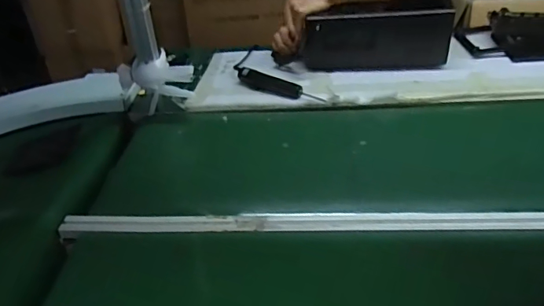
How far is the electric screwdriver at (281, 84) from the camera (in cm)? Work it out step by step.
Opposite edges: (236, 72), (326, 101)
Actual span parallel to the image plane ≈ 23.0 cm
Span in pixels = √((326 - 236)² + (101 - 72)²) = 95 px
Focal length ≈ 480 px
Distance = focal length × actual span / span in pixels = 480 × 23.0 / 95 = 116.2 cm
